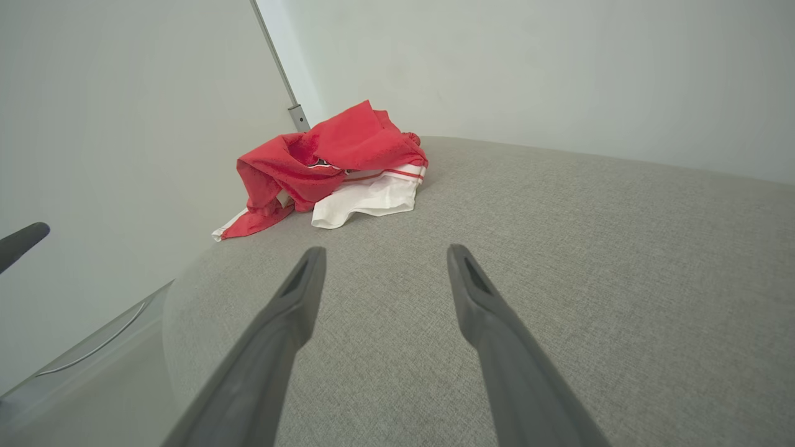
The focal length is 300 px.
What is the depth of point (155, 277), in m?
1.00
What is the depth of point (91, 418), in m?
0.94
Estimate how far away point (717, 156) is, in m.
0.40
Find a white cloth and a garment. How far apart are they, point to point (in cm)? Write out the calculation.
White cloth: at (376, 193), depth ~ 35.5 cm
Garment: at (296, 169), depth ~ 36.9 cm
Difference in the image plane ~ 10.3 cm
Depth difference = 36.9 - 35.5 = 1.4 cm
Distance = sqrt(difference in the image plane**2 + depth difference**2) = sqrt(10.3**2 + 1.4**2) = 10.4 cm
